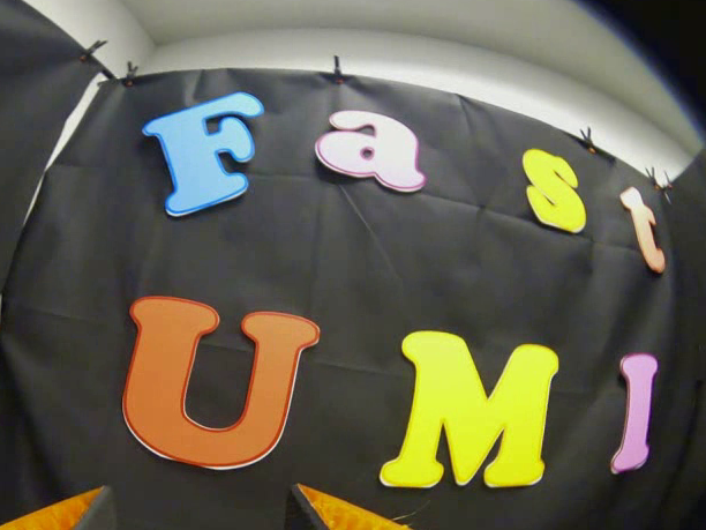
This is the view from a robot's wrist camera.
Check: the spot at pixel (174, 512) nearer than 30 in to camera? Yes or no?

Yes.

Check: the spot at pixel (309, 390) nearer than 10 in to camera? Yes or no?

No.

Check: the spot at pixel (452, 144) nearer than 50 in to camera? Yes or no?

Yes.

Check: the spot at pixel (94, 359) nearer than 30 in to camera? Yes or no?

Yes.

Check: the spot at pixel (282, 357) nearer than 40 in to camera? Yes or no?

Yes.

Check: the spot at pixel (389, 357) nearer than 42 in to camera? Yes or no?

Yes.

